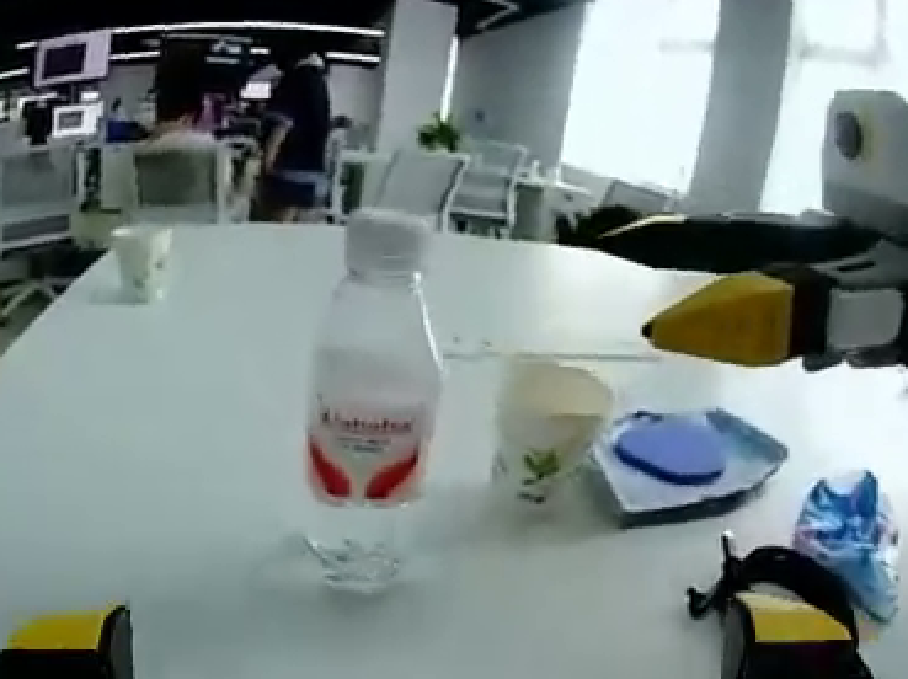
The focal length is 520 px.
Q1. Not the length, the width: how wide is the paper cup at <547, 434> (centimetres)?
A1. Around 5.6 centimetres

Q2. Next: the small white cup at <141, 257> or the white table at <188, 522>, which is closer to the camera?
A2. The white table

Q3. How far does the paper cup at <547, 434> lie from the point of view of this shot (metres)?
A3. Around 0.284 metres

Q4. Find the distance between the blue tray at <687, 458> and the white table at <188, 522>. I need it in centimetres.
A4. Around 35.8 centimetres

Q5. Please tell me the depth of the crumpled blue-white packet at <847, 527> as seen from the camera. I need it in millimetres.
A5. Around 289 millimetres

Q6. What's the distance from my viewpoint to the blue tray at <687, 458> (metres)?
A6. Around 0.366 metres

